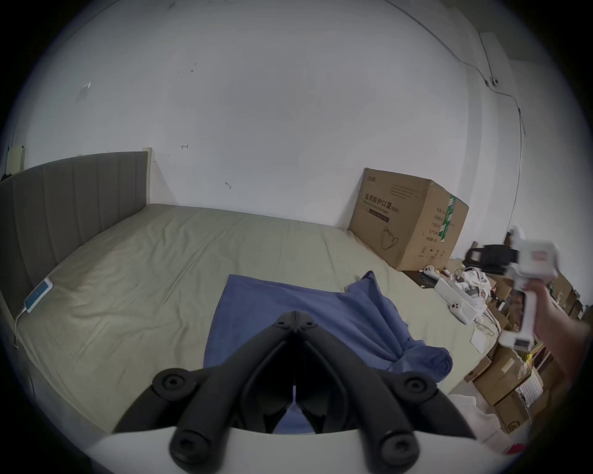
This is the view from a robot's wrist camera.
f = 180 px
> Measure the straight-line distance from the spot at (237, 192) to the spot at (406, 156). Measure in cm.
Roughly 139.2 cm
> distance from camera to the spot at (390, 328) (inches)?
Roughly 15.2 in
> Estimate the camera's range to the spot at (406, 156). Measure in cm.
Roughly 121.1 cm
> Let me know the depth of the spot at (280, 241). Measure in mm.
Roughly 813 mm
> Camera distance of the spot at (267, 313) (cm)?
Roughly 39.5 cm
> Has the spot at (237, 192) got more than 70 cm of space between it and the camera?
Yes
